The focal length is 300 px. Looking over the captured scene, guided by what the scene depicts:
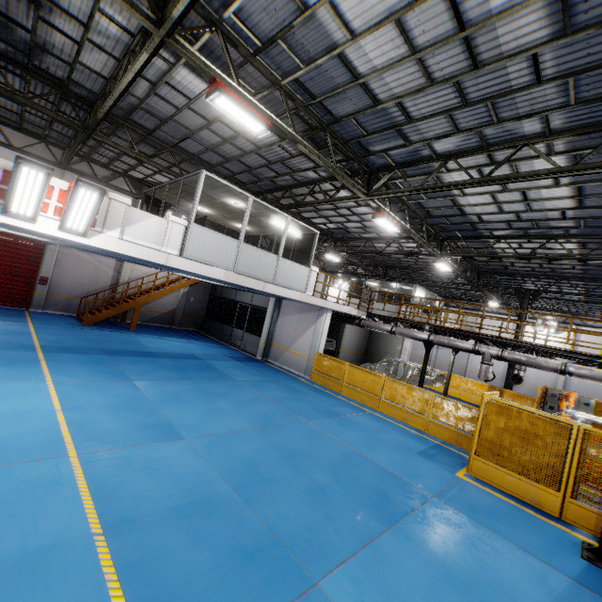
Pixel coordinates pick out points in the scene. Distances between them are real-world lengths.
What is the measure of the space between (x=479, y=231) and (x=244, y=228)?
38.0ft

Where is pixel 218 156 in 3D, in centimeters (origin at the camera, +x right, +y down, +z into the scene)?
(-364, -639, 1332)

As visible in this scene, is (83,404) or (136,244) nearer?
(83,404)

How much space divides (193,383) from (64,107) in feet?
40.2

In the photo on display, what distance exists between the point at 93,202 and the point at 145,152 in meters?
9.19

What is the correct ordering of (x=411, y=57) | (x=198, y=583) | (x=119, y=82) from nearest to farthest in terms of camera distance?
(x=198, y=583) → (x=411, y=57) → (x=119, y=82)

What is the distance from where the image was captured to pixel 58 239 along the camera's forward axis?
9.88 metres

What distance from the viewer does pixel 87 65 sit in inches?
362

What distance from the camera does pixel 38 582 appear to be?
3.12 m

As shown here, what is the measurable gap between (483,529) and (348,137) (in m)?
10.7

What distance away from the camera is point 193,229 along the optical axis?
1003cm

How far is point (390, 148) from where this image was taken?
32.1 ft

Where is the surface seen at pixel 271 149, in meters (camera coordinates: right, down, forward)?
(-1.14, -5.87, 11.62)

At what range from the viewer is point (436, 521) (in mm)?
5797

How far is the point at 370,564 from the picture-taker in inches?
172

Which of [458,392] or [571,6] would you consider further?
[458,392]

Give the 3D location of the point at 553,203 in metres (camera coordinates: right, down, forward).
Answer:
(9.11, -3.51, 10.85)

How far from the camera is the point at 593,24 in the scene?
199 inches

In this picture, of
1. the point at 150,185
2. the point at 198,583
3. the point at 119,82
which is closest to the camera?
the point at 198,583

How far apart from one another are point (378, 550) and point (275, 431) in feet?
13.2

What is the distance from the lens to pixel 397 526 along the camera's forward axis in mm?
5379

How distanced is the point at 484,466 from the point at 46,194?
42.2 ft
